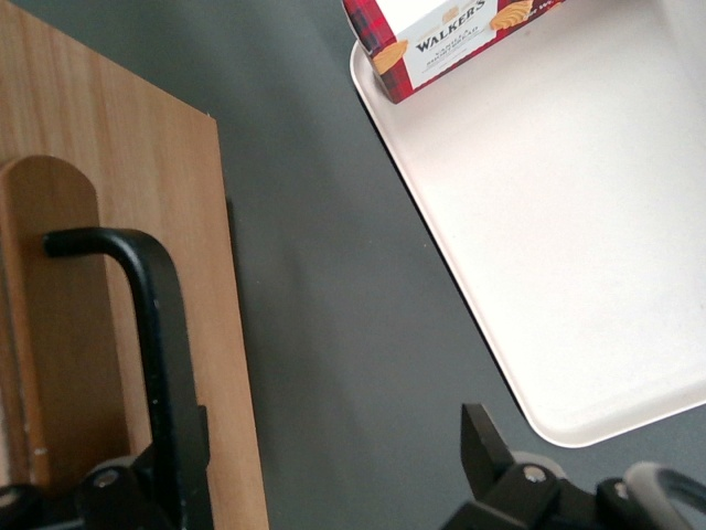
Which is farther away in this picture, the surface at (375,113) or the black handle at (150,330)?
The surface at (375,113).
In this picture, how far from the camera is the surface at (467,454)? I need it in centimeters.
Somewhere near 13.0 centimeters.
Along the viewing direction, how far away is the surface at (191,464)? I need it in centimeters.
About 12.2 centimeters.
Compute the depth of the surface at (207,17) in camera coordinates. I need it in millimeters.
The surface at (207,17) sits about 390 millimeters away.
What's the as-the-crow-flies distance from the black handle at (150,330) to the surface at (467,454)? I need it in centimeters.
~9.9 centimeters
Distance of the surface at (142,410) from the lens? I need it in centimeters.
Maybe 15.6 centimeters.
